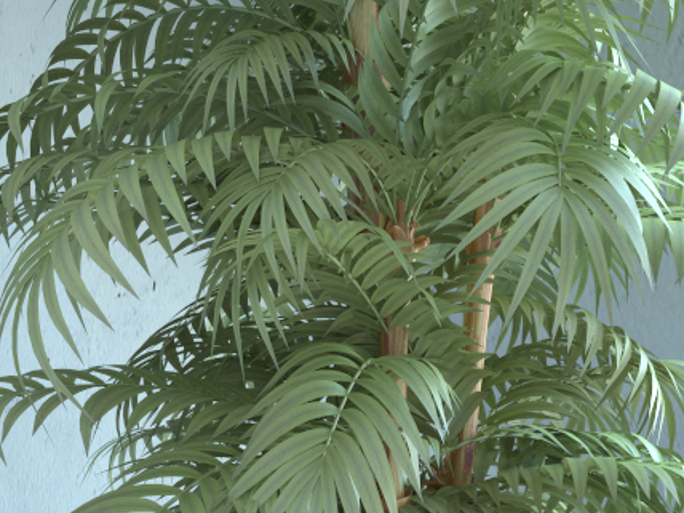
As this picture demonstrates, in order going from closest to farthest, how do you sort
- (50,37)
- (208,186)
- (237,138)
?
(237,138) < (208,186) < (50,37)

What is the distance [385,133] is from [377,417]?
0.32 metres

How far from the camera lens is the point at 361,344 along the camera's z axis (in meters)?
1.36

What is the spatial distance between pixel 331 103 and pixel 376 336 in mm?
226

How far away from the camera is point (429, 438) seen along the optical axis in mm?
1334

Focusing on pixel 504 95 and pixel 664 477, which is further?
pixel 664 477

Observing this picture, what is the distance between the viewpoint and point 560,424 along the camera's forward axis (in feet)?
5.41

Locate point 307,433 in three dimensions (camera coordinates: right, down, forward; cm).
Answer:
(-3, 14, 112)

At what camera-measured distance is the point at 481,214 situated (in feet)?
4.60

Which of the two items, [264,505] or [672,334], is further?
[672,334]

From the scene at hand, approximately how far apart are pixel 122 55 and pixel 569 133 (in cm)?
60

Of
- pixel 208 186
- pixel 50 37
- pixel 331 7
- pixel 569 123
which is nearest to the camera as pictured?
pixel 569 123

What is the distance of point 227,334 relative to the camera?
1448 mm

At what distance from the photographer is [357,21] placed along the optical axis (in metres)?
1.41

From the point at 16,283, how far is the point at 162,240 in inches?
5.9

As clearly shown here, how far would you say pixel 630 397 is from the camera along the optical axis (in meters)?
1.44

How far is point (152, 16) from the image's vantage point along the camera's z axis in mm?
1472

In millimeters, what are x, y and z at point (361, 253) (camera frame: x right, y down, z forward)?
(17, -3, 1251)

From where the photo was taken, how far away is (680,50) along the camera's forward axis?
210cm

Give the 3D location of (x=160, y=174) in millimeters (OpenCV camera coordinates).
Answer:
(-139, -63, 1080)

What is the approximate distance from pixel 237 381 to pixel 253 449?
1.35 feet

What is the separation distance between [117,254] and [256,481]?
1.37 metres

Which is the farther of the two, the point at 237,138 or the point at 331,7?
the point at 331,7
